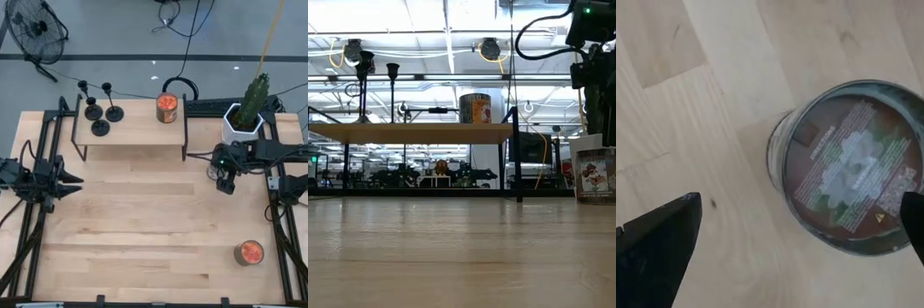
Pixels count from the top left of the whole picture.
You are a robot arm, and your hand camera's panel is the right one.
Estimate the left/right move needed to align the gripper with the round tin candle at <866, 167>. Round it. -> Right: 3 centimeters
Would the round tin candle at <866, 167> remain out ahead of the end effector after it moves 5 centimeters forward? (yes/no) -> No
